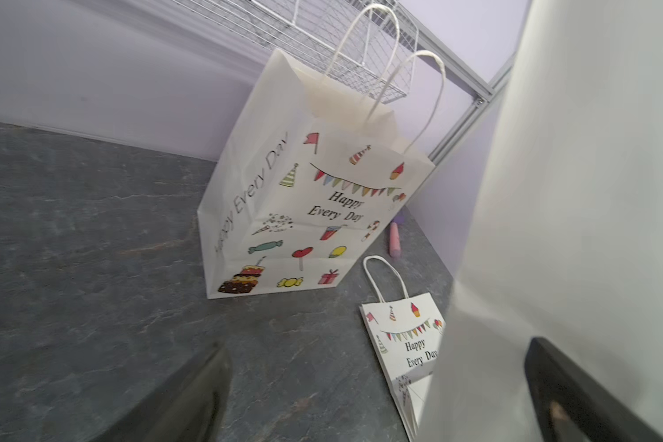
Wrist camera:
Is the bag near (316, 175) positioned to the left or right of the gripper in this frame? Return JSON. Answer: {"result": "left"}
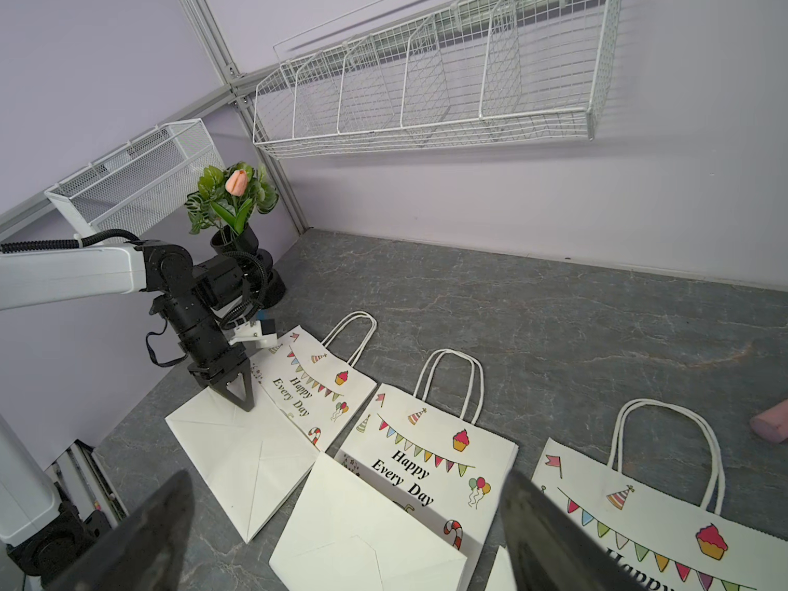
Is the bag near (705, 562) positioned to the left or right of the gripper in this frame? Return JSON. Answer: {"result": "right"}
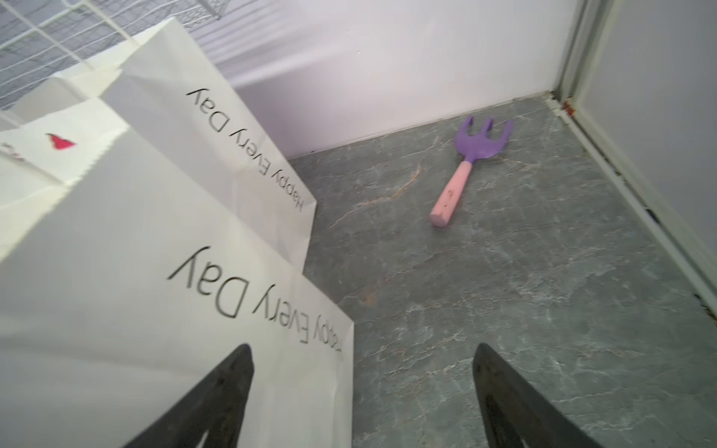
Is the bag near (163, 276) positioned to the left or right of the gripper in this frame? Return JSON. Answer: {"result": "left"}
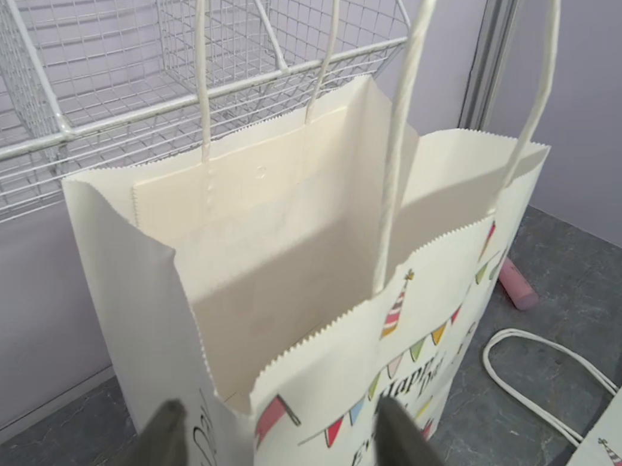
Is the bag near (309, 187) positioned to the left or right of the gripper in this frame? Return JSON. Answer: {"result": "right"}
